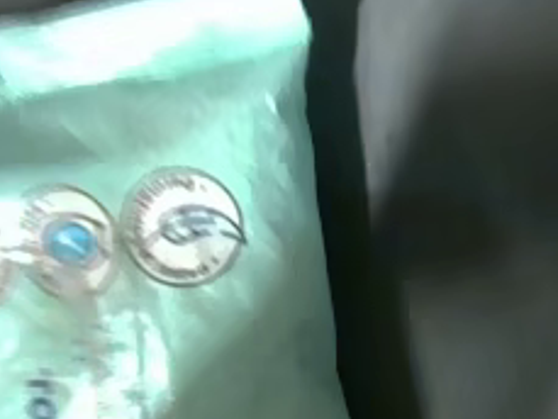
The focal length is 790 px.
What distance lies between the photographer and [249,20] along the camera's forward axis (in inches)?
4.04

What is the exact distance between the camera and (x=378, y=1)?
0.108 m

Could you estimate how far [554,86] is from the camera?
0.335ft

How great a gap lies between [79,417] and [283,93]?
0.050 meters

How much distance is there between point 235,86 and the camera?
0.337 ft

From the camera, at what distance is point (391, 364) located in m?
0.121

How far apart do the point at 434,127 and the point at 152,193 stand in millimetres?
39

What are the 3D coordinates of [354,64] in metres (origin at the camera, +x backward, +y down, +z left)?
(-0.111, -0.020, -0.011)

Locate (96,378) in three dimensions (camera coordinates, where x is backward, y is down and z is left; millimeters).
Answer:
(-106, 22, 23)

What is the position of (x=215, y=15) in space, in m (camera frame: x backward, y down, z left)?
(-0.103, -0.024, 0.007)

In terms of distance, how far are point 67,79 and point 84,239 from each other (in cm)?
2.1

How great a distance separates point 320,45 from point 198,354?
0.045m

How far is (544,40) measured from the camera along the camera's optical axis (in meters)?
0.101

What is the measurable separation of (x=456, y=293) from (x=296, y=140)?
33 mm

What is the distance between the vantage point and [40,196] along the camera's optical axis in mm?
106

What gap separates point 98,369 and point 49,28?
4.4 centimetres

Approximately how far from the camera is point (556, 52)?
101 millimetres

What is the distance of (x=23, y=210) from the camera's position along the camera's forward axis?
106mm
